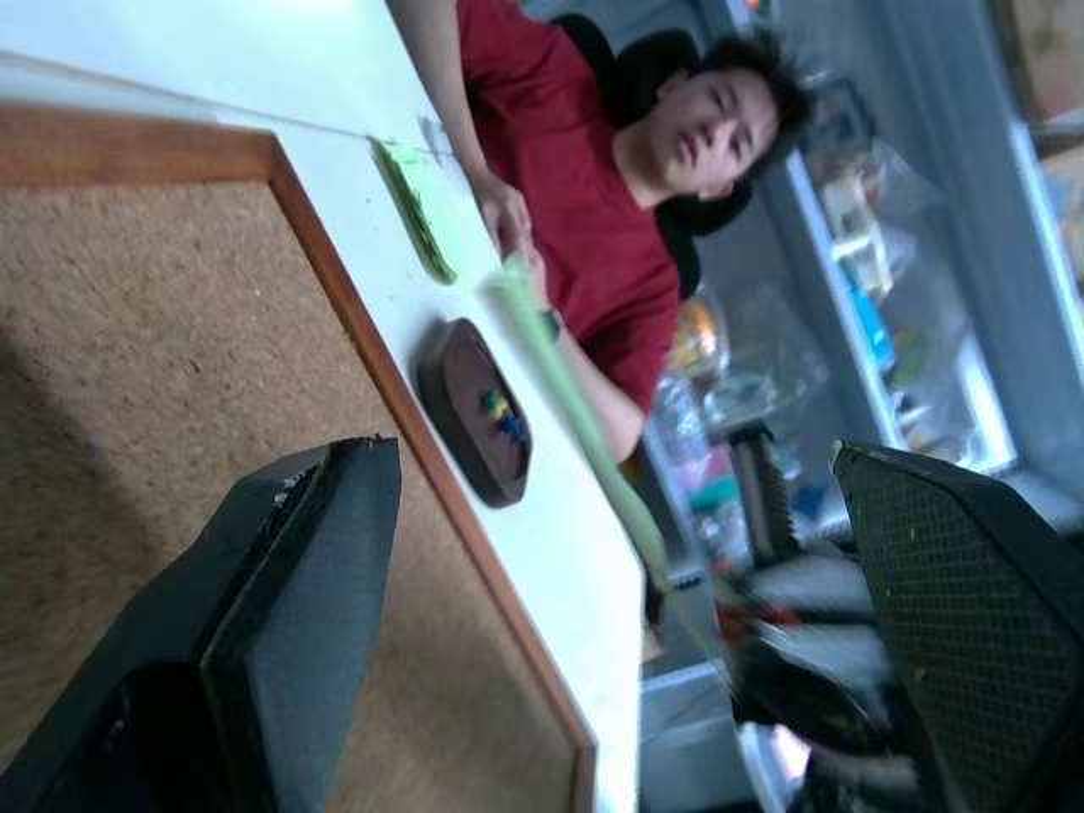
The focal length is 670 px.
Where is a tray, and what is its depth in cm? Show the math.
Location: (475, 414)
Endpoints: (431, 330), (519, 498)
Size in pixels = √((519 − 431)² + (498 − 330)²) = 190 px
Real size ≈ 10.2 cm
Distance from the camera = focal length × real size ÷ size in pixels = 670 × 10.2 ÷ 190 = 36.0 cm
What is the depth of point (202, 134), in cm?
21.2
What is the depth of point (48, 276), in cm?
14.1
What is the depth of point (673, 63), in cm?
95.7
